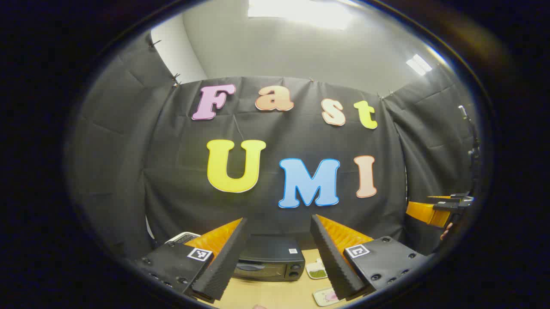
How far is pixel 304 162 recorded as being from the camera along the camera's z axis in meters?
0.775

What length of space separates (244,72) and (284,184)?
2590mm

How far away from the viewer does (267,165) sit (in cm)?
75.8

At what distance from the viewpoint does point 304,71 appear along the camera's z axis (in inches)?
81.09

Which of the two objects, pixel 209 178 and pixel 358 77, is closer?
pixel 209 178

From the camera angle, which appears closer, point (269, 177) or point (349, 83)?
point (269, 177)

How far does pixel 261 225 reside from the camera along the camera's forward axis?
2.237 feet

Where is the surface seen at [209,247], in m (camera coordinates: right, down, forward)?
(-0.052, 0.081, 0.075)

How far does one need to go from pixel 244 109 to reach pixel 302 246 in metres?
1.059

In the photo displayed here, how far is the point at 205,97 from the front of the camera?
837 mm

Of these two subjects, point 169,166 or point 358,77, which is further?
point 358,77

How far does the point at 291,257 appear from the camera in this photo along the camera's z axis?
1.262 ft

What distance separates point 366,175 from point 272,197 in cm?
62.5

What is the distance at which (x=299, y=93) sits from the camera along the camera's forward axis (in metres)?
0.878

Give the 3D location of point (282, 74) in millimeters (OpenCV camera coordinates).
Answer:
(132, -1787, 2217)

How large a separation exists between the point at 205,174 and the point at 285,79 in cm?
96.0

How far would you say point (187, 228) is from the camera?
63.9cm

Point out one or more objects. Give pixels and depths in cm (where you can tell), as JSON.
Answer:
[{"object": "oven", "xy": [270, 259], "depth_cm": 37.3}, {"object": "desk", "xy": [275, 294]}, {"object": "plate", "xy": [325, 296]}]
